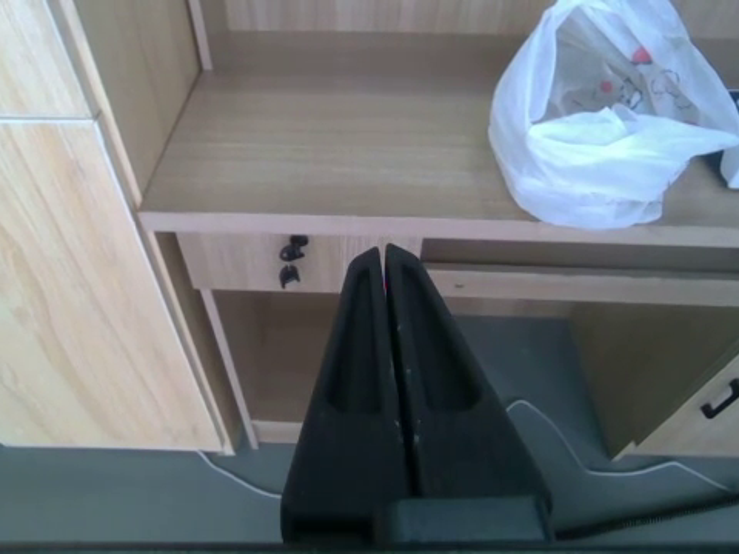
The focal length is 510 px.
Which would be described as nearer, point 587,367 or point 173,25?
point 173,25

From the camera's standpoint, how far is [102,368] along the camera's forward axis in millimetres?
732

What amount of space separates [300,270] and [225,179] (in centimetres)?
13.3

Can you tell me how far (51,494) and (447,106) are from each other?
3.179 ft

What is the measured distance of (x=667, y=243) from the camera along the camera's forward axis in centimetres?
55.6

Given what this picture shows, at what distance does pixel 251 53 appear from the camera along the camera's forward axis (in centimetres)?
75.0

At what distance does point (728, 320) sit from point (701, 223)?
1.096 ft

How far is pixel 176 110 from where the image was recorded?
614 mm

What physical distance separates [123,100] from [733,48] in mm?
887

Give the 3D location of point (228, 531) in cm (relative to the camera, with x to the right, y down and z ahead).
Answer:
(-25.8, 46.4, 91.5)

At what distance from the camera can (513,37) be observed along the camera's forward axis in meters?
0.822

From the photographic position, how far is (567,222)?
531mm

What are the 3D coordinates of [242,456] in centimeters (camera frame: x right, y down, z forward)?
(-25.5, 35.6, 100.4)

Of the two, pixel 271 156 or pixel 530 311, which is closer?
pixel 271 156

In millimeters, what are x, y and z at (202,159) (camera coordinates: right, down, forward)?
(-192, -136, 577)

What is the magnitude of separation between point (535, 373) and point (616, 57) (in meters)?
0.723

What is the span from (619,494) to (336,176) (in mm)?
899

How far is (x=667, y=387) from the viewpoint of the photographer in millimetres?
934

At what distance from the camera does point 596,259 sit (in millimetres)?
637

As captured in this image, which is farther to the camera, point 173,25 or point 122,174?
point 173,25

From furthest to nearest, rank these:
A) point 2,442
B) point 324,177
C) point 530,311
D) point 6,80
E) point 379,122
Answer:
point 530,311
point 2,442
point 379,122
point 324,177
point 6,80

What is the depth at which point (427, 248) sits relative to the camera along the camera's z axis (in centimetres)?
61.9

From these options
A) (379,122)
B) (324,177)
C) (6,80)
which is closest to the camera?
(6,80)
